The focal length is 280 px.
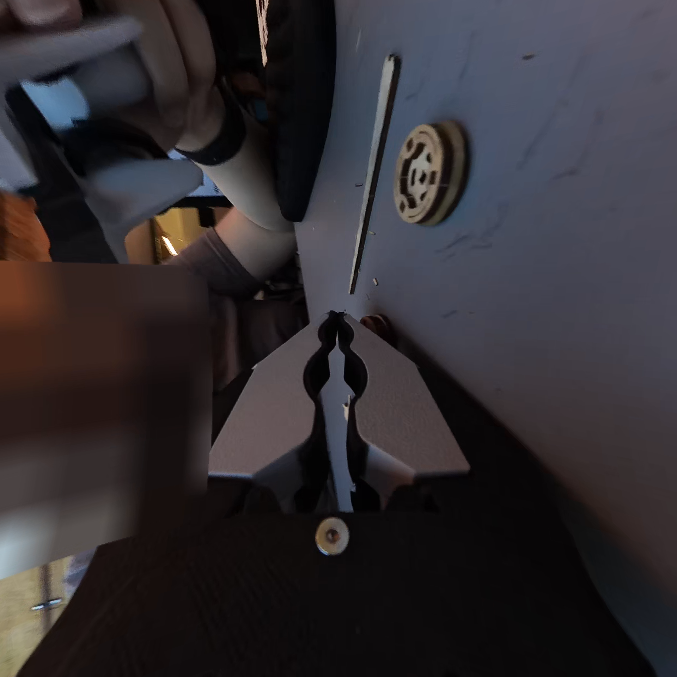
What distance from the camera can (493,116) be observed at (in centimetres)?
6.8

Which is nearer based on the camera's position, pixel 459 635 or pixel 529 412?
pixel 459 635

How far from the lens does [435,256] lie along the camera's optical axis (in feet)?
0.31

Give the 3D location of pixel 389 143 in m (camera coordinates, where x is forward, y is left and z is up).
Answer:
(0.113, -0.020, 0.077)

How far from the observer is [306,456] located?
0.07 metres

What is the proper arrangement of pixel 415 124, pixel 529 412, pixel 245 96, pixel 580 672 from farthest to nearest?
pixel 245 96, pixel 415 124, pixel 529 412, pixel 580 672

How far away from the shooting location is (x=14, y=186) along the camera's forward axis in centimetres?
7.7

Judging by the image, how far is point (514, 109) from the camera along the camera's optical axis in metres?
0.06

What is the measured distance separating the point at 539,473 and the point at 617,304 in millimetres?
44

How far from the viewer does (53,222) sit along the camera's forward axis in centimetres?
8.6

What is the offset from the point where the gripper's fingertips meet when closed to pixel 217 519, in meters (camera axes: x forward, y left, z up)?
(-0.097, 0.022, -0.049)

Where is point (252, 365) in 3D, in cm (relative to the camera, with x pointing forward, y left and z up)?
(38.5, 11.6, -3.7)

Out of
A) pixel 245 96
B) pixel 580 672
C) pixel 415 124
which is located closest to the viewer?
pixel 580 672

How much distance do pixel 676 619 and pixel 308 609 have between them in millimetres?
64

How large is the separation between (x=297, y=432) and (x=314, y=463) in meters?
0.01

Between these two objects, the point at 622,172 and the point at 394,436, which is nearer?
the point at 622,172

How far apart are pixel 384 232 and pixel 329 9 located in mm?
119

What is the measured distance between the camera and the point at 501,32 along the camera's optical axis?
0.06 metres

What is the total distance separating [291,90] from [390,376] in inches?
7.68

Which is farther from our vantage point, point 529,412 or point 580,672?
point 529,412

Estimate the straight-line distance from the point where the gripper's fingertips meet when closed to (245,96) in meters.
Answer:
0.50

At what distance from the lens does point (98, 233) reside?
8.7 centimetres

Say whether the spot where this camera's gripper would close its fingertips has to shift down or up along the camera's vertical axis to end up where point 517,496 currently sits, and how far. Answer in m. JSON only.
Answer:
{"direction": "down", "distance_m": 0.046}

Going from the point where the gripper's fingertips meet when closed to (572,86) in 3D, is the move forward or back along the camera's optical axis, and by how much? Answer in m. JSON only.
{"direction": "back", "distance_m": 0.101}

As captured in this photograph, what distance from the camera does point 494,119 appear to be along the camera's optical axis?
6.8cm

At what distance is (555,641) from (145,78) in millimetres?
213

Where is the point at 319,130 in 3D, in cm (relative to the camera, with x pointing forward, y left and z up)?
(17.8, 1.2, 13.0)
